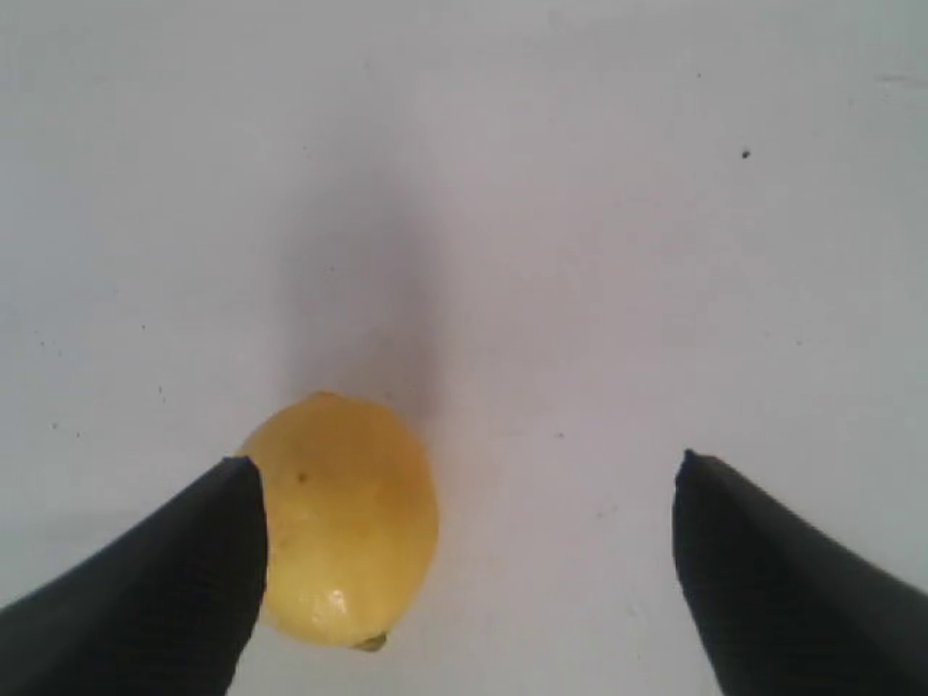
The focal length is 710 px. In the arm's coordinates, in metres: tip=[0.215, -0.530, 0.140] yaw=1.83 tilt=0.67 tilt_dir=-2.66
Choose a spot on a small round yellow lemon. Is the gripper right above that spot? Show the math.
Small round yellow lemon: pixel (350, 514)
Spot straight below the gripper: (522, 517)
Gap right in the picture: about -0.034 m
Gap up in the picture: about 0.000 m
Picture right, in the arm's axes = (cos(yaw), sin(yaw)) = (cos(1.83), sin(1.83)) = (-0.256, 0.967)
Picture up, in the arm's axes = (-sin(yaw), cos(yaw)) = (-0.967, -0.256)
Move = gap right * picture right + gap up * picture up = -0.034 * (-0.256, 0.967) + 0.000 * (-0.967, -0.256) = (0.009, -0.033) m
Goal = tip + move = (0.215, -0.530) + (0.009, -0.033) = (0.224, -0.563) m
Distance to move = sqrt(0.009^2 + (-0.033)^2) = 0.034 m
Lined up (within 0.02 m)? 0.034 >= 0.02, so no
